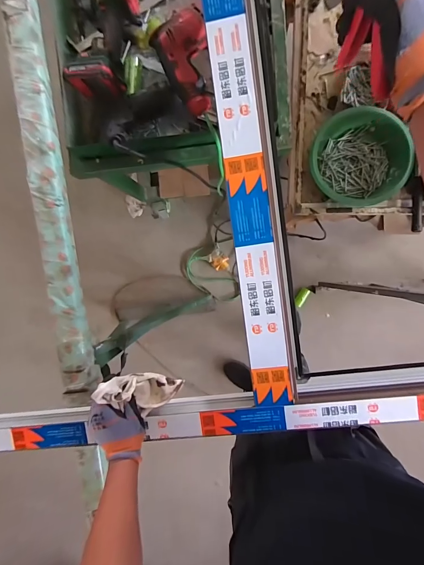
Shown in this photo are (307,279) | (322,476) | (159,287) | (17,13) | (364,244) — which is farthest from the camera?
(159,287)

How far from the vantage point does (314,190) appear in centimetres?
79.8

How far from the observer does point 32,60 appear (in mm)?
601

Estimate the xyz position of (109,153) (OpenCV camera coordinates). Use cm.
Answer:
(-25.0, -31.5, 73.9)

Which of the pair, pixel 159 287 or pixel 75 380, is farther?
pixel 159 287

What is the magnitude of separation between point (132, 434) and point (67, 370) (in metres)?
0.219

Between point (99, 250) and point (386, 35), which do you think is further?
point (99, 250)

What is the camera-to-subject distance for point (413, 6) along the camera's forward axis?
24.2 cm

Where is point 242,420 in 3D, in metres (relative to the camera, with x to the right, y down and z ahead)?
(0.056, 0.251, 0.553)

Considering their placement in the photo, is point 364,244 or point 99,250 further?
point 99,250

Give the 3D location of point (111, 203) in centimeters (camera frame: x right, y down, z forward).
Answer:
(-46.5, -36.7, 140.1)

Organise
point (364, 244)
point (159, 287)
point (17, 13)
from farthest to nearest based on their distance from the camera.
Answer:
point (159, 287), point (364, 244), point (17, 13)

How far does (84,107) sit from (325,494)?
3.108 ft

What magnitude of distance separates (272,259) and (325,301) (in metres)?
0.977

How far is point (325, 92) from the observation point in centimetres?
77.2

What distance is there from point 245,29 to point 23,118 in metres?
0.456

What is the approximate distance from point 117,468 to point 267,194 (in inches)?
20.92

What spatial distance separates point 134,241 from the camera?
151.2 centimetres

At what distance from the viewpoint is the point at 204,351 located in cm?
155.8

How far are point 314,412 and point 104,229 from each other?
1214mm

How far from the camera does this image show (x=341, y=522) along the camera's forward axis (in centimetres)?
42.1

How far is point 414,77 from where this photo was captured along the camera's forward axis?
26.7 centimetres

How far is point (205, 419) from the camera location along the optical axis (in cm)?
56.0
